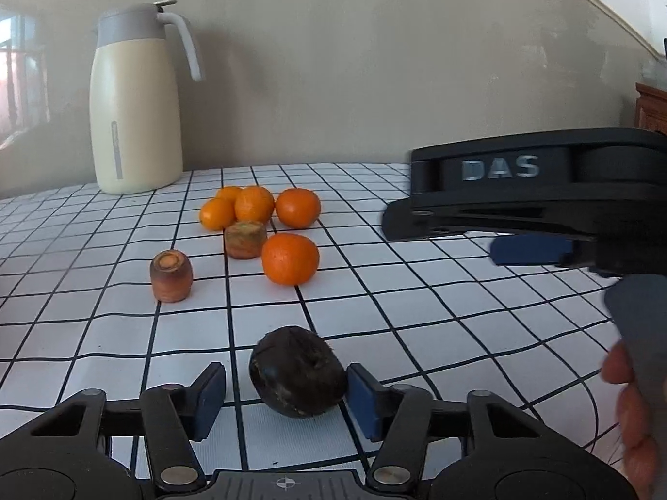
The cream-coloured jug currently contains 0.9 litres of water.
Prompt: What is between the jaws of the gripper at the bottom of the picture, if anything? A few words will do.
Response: A dark, round, fruit-like object

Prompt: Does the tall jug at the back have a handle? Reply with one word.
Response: Yes

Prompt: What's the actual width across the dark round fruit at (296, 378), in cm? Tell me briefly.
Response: 3.4 centimetres or so.

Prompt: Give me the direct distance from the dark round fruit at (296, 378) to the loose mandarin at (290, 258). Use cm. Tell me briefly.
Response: Straight line: 11.7 centimetres.

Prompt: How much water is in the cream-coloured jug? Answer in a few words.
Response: 0.9 litres

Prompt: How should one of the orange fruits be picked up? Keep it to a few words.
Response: Gently, without squeezing it hard

